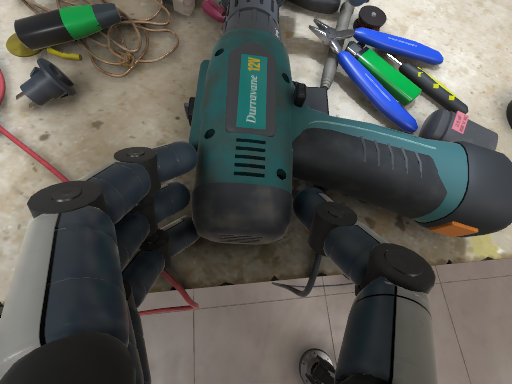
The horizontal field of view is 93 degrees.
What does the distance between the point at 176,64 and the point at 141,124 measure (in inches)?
2.43

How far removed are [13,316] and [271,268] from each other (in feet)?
0.42

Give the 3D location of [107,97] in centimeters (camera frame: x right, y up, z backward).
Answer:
(-11.2, 7.1, -18.3)

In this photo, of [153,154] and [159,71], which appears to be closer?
[153,154]

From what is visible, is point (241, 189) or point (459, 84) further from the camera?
point (459, 84)

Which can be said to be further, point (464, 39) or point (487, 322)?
point (487, 322)

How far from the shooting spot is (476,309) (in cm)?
79.1

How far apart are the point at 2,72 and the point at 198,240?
0.20m

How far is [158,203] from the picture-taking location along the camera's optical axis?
0.11 metres

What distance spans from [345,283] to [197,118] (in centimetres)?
78.5

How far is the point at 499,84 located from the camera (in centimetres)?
23.1

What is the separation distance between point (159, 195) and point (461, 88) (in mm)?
276

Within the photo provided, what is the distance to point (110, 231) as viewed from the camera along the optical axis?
0.07 meters

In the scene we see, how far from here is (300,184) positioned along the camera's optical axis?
176mm

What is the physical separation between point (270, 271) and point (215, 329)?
0.65 meters

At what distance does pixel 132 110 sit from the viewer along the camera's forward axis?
0.596ft

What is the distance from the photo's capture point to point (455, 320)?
0.77 metres

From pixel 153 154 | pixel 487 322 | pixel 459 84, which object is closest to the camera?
pixel 153 154

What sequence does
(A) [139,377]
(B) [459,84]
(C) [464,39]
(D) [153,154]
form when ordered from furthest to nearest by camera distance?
(C) [464,39], (B) [459,84], (D) [153,154], (A) [139,377]

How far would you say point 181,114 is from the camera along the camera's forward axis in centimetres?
18.5

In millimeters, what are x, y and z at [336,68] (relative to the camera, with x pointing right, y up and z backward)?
(68, 104, -204)

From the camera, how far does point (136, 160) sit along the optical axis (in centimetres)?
9.3

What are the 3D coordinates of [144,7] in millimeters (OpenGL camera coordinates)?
(-99, 164, -216)
